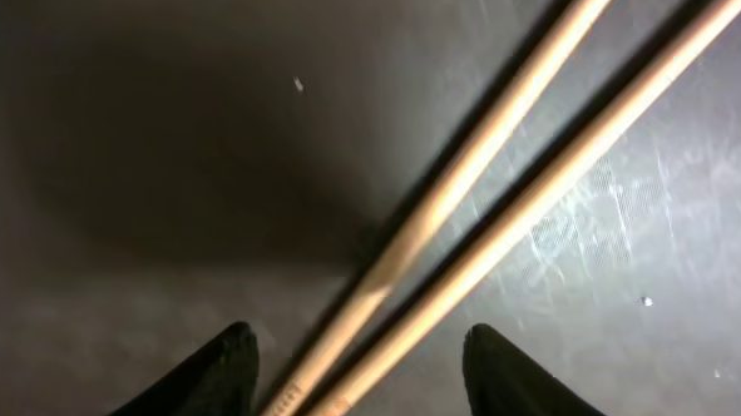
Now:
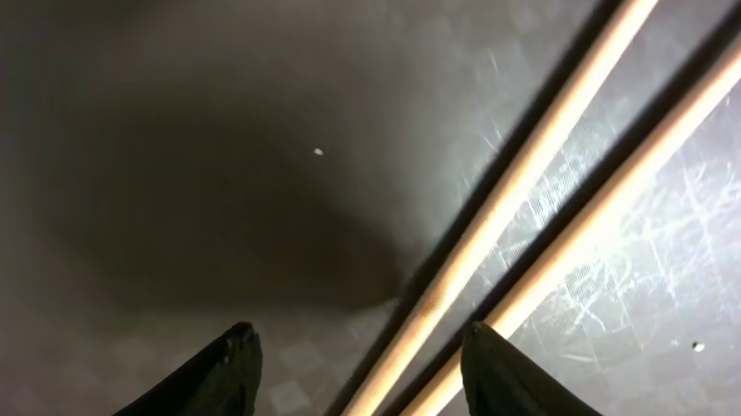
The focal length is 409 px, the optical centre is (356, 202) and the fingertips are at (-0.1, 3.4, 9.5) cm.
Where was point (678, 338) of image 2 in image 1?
[630, 294]
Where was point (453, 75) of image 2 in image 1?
[439, 17]
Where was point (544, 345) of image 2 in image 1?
[507, 295]
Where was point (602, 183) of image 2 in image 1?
[575, 135]
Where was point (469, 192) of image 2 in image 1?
[447, 134]
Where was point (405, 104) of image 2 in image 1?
[390, 41]
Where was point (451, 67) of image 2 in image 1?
[439, 7]
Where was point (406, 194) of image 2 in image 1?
[383, 135]
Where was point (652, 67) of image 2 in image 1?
[635, 19]
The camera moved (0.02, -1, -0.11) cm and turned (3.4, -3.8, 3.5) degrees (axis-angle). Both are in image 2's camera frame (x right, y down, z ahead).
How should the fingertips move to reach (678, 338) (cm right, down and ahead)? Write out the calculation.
Same point in image 1: (630, 294)
Lens distortion: small
Without the rotation = (630, 294) rotated by (-3.4, 3.8, -3.5) degrees = (682, 306)
Disparity in y = 306 − 338 = -32 px
Pixels from centre = 306 − 202 = 104 px
Depth = (focal length × move down − pixels from centre × move ahead) / disparity = (409 × (-1) − 104 × (-0.11)) / (-32) = (-409 − (-11.44)) / (-32) = -397.56 / (-32) = 12.4 cm
Right of the camera ≈ 9.9 cm
Down from the camera ≈ 4.2 cm
From the fingertips = (right, down, depth) − fingertips = (9.9, 4.2, 12.4) − (-0.1, 3.4, 9.5) = (10.0, 0.8, 2.9) cm
Would closing now pinch that exact spot? no
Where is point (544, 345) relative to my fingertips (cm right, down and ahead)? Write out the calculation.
Same point in image 1: (507, 295)
Lens distortion: small
Without the rotation = (507, 295) rotated by (-3.4, 3.8, -3.5) degrees = (548, 313)
Disparity in y = 313 − 345 = -32 px
Pixels from centre = 313 − 202 = 111 px
Depth = (focal length × move down − pixels from centre × move ahead) / disparity = (409 × (-1) − 111 × (-0.11)) / (-32) = (-409 − (-12.21)) / (-32) = -396.79 / (-32) = 12.4 cm
Right of the camera = (x − centre x) × depth / focal length = (544 − 356) × 12.4 / 409 = 5.7 cm
Down from the camera = (y − centre y) × depth / focal length = (345 − 202) × 12.4 / 409 = 4.3 cm
From the fingertips = (right, down, depth) − fingertips = (5.7, 4.3, 12.4) − (-0.1, 3.4, 9.5) = (5.8, 0.9, 2.9) cm
Would closing now pinch that exact spot? no
